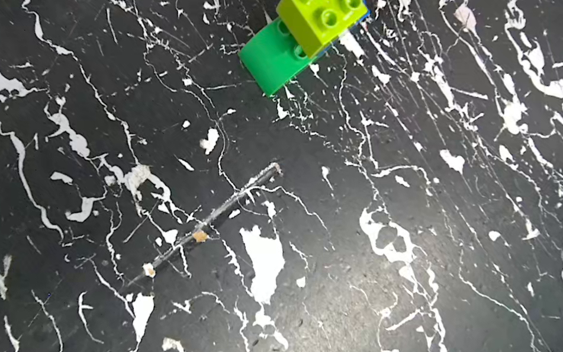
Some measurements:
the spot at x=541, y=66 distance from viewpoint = 31.1 cm
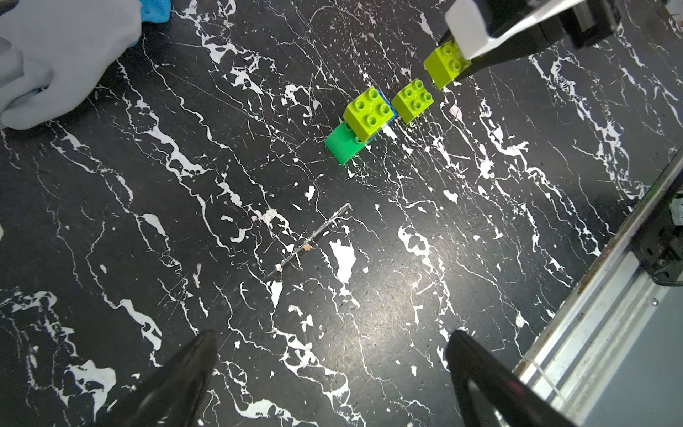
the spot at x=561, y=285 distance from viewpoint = 29.3 cm
